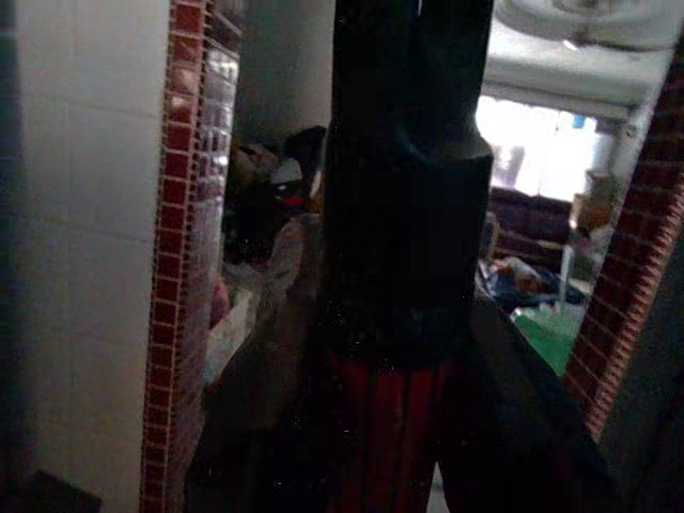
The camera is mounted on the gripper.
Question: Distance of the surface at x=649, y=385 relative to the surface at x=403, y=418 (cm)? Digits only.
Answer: 88

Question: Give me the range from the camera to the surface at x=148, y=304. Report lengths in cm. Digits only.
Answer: 81

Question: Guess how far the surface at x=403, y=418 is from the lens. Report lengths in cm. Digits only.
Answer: 7

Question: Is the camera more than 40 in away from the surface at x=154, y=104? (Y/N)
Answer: N

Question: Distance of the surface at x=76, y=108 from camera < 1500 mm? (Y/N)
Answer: Y

